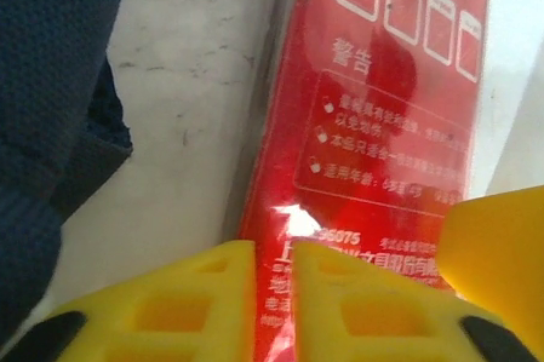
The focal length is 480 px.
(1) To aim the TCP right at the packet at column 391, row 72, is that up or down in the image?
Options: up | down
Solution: up
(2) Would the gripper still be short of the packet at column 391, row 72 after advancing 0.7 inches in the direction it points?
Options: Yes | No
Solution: Yes
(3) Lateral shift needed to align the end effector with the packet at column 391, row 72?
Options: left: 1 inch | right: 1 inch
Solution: right: 1 inch
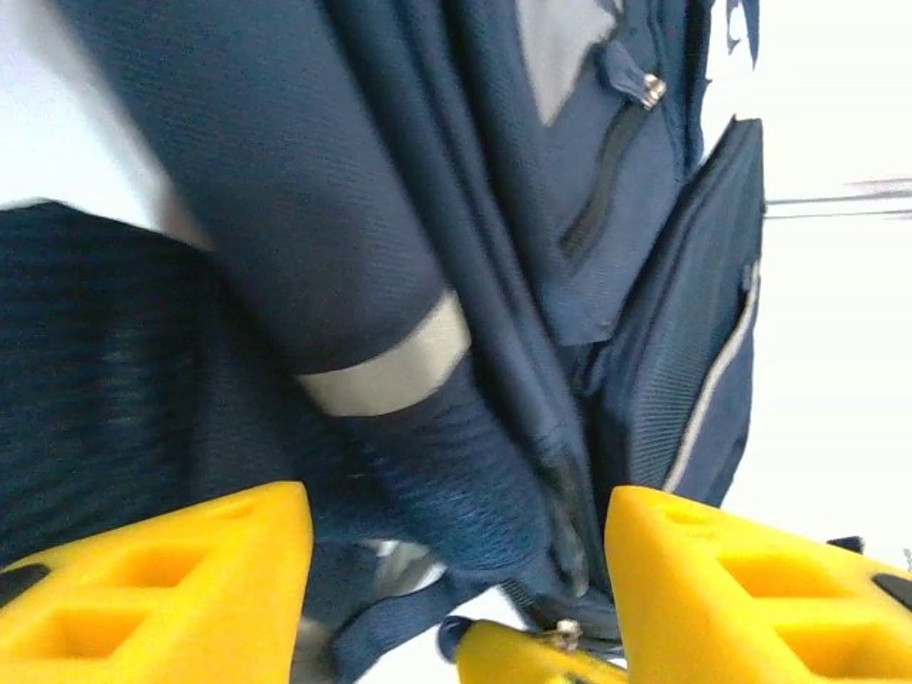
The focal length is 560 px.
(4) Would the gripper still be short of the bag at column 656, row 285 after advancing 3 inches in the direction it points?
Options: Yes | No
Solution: Yes
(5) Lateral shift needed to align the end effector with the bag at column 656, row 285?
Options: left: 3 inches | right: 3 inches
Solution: right: 3 inches
